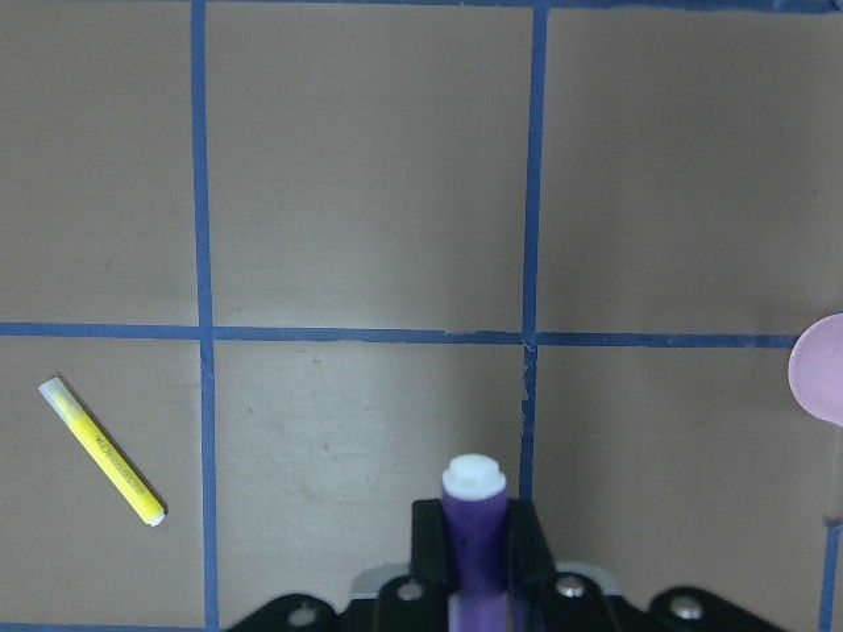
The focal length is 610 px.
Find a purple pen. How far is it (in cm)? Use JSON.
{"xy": [476, 500], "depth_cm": 13.9}
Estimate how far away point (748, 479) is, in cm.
46.6
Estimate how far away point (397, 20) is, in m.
0.428
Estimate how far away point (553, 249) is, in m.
0.447
